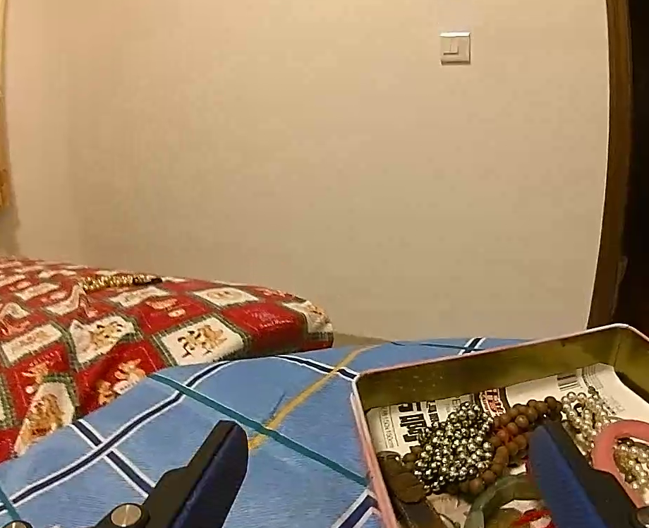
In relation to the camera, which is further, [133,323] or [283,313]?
[283,313]

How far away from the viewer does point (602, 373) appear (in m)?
0.261

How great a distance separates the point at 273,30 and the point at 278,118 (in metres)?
0.319

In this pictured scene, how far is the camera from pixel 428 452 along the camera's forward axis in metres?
0.211

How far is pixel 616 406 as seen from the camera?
231 millimetres

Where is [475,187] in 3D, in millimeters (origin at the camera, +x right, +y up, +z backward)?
(431, 230, -1201)

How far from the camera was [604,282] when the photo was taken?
1093 millimetres

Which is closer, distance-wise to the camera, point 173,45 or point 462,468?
point 462,468

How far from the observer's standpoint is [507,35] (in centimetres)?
103.0

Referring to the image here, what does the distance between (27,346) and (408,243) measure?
1.131 metres

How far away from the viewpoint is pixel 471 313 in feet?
4.313

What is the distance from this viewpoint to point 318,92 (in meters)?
1.333

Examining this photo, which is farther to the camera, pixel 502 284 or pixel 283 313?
pixel 502 284

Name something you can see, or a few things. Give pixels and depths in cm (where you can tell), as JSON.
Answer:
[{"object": "green bangle", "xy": [489, 520]}, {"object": "gold chain", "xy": [118, 280]}, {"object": "brown wooden bead string", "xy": [513, 425]}, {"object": "brown strap", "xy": [425, 517], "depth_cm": 17.0}]

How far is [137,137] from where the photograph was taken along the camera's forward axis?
1.740 metres

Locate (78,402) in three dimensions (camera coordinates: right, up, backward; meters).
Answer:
(-0.213, -0.108, -0.313)

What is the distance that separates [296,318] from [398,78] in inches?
37.45

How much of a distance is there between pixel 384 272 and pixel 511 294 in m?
0.412
